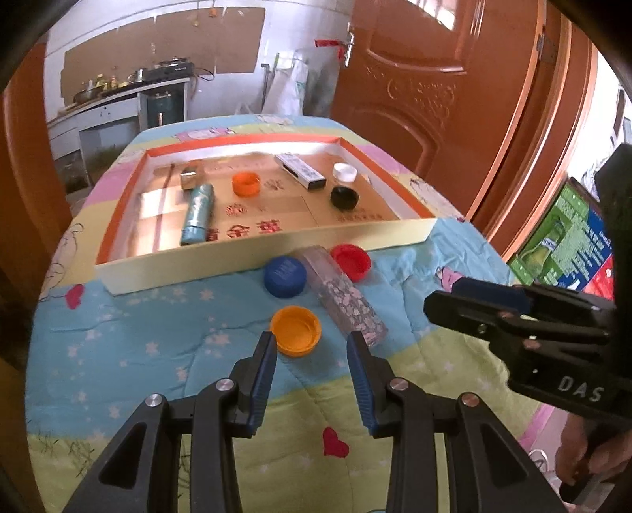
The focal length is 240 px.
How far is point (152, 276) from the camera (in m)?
0.140
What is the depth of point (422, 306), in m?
0.181
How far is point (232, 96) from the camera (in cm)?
148.9
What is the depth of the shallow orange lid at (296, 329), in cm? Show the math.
True size ~ 3.1 cm
Endpoints: (287, 306), (306, 354)
Size in pixels = sqrt((306 - 287)**2 + (354 - 306)**2) = 52 px
Distance from the camera = focal length * true size / size in pixels = 240 * 3.1 / 52 = 14.3 cm
